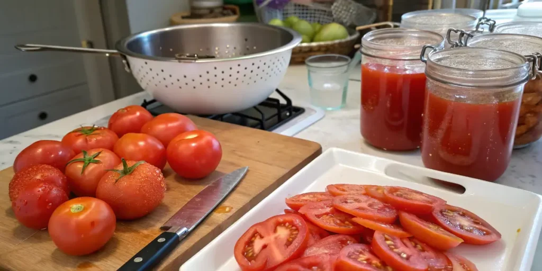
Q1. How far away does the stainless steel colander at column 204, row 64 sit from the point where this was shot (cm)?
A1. 83.1

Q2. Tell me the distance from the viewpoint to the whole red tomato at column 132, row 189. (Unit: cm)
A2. 64.5

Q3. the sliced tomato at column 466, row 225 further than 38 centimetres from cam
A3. Yes.

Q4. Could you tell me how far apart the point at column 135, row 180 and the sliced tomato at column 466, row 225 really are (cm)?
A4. 32.4

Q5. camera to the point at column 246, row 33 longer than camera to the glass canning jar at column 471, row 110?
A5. Yes.

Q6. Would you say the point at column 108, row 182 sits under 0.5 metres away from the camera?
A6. No.

